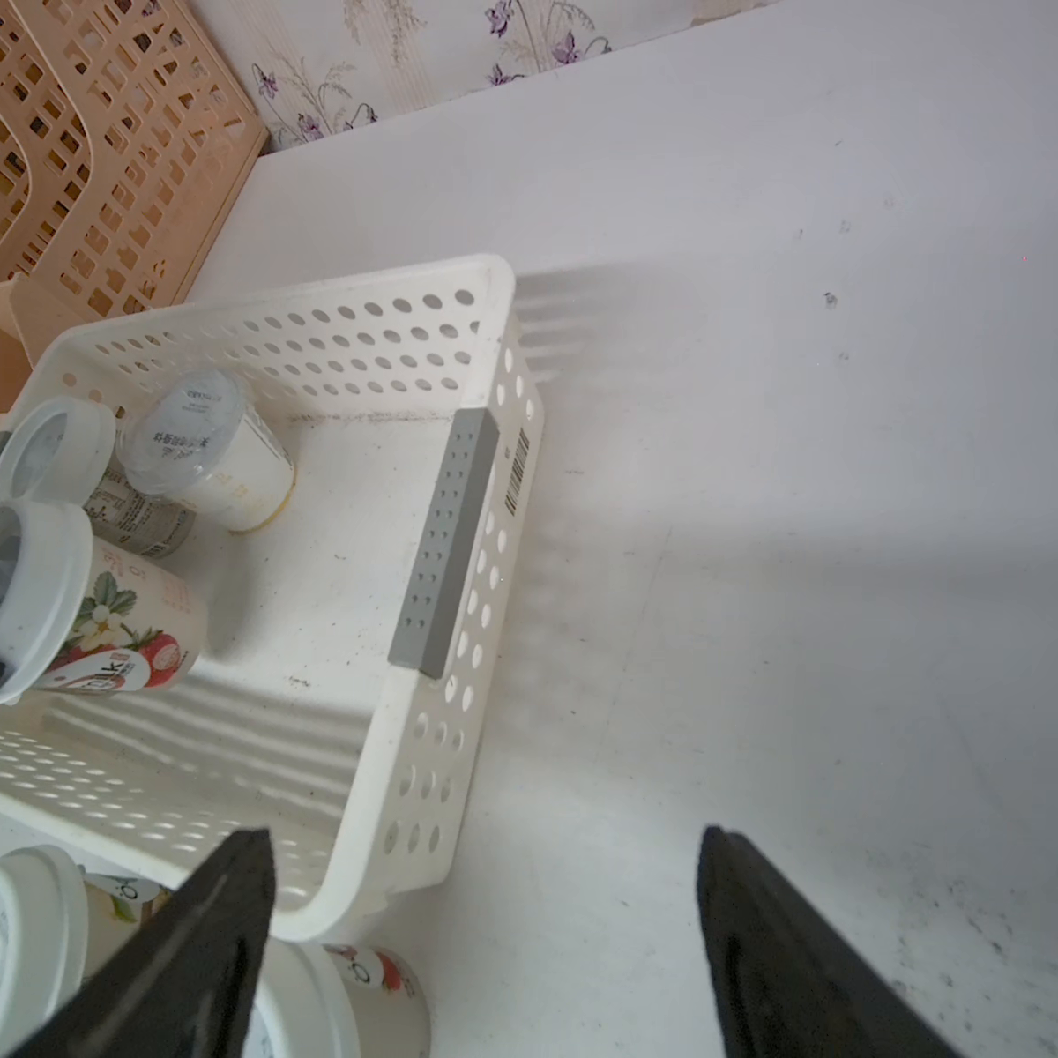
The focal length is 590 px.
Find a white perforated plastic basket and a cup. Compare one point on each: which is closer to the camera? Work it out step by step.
White perforated plastic basket: at (305, 740), depth ~ 26.1 cm
Cup: at (82, 614), depth ~ 22.4 cm
Depths: 22.4 < 26.1
Closer to the camera: cup
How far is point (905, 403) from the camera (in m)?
0.222
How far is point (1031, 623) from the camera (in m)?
0.180
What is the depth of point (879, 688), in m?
0.189
